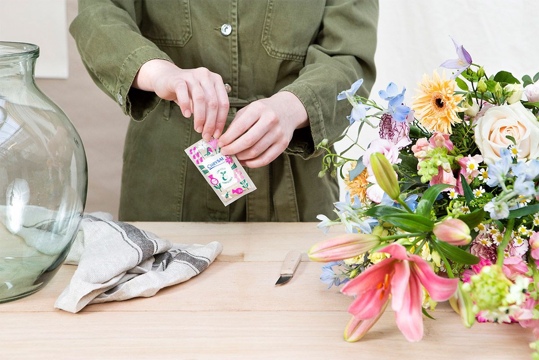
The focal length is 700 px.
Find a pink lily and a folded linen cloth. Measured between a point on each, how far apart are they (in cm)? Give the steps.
Pink lily: pixel (399, 289), depth ≈ 92.4 cm
Folded linen cloth: pixel (127, 263), depth ≈ 118.6 cm
Gap across the image ≈ 41.6 cm
Depth gap = 118.6 − 92.4 = 26.2 cm
Straight-line distance = √(gap across the image² + depth gap²) = √(41.6² + 26.2²) = 49.2 cm
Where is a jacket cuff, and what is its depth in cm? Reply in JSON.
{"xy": [133, 95], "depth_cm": 145.4}
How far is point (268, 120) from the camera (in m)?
1.305
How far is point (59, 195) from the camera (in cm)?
114.0
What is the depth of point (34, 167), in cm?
110.6
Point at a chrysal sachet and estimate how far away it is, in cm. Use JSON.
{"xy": [220, 170], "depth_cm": 135.1}
